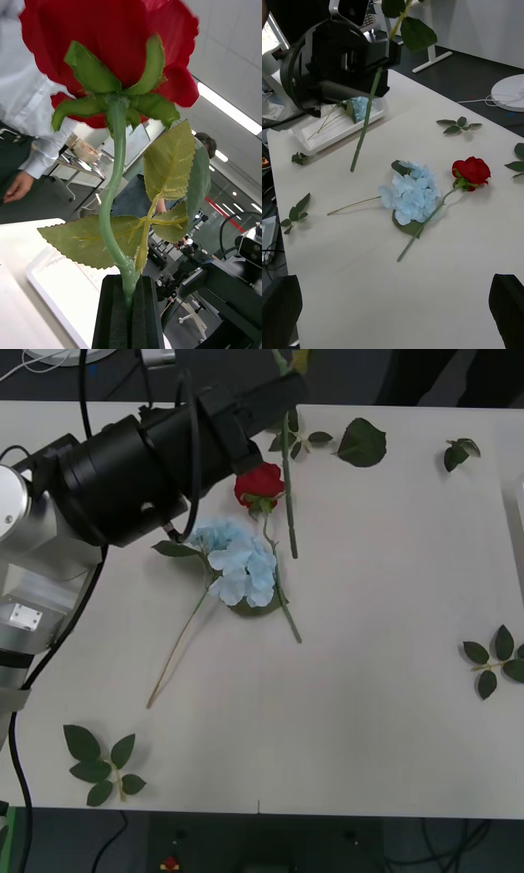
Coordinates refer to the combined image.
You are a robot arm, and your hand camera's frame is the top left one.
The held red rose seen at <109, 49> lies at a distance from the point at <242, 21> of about 2.86m.
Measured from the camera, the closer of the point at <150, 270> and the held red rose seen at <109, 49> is the held red rose seen at <109, 49>.
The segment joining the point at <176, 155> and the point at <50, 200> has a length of 3.15m.
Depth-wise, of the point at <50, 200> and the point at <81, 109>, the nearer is the point at <81, 109>.
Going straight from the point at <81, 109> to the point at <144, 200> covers 1.35m.
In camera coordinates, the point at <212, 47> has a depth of 2.80m.
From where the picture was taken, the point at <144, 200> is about 1.43m away.
